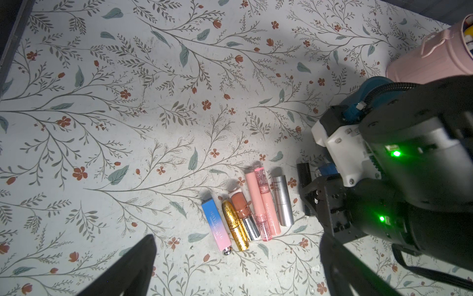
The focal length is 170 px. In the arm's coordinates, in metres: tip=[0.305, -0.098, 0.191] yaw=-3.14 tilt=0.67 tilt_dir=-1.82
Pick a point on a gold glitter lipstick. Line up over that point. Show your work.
Gold glitter lipstick: pixel (234, 221)
Where the gripper would land: (215, 203)
Error right in the picture ≈ 0.028 m
Error up in the picture ≈ -0.025 m
Picture right, in the arm's axes = (cos(yaw), sin(yaw)) = (cos(-3.14), sin(-3.14)) = (-1.000, -0.002)
Picture up, in the arm's axes = (-sin(yaw), cos(yaw)) = (0.002, -1.000)
Move = error right × picture right + error up × picture up = 0.028 × (-1.000, -0.002) + (-0.025) × (0.002, -1.000) = (-0.028, 0.025) m
Target = tip + move = (0.305, -0.098) + (-0.028, 0.025) = (0.277, -0.073) m
Length of the move = √((-0.028)² + 0.025²) = 0.038 m
Lined up to begin with (within 0.02 m)? 0.038 ≥ 0.02, so no
